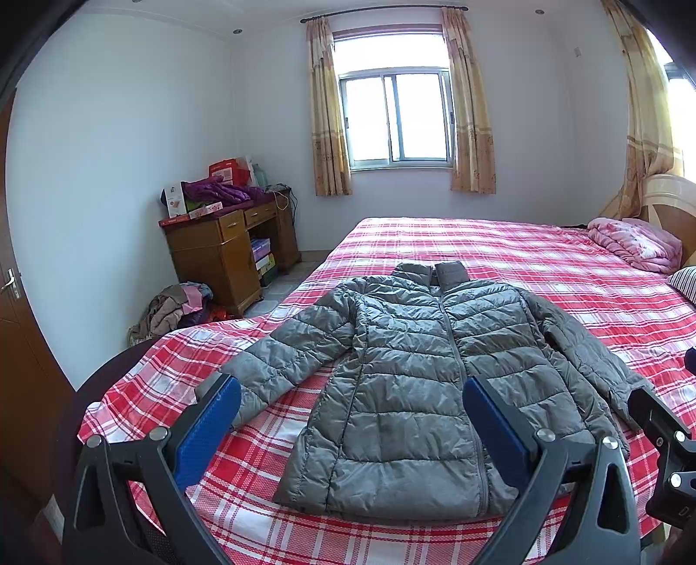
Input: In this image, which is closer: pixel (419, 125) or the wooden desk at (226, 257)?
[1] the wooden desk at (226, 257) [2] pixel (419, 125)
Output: [1] the wooden desk at (226, 257)
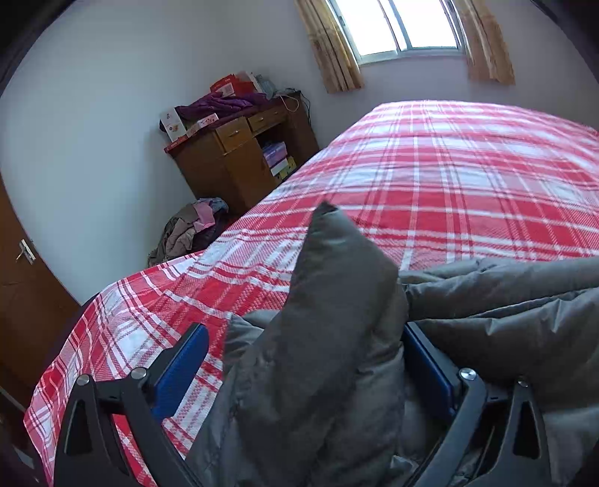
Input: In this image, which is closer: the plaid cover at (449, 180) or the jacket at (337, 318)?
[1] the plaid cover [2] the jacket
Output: [2] the jacket
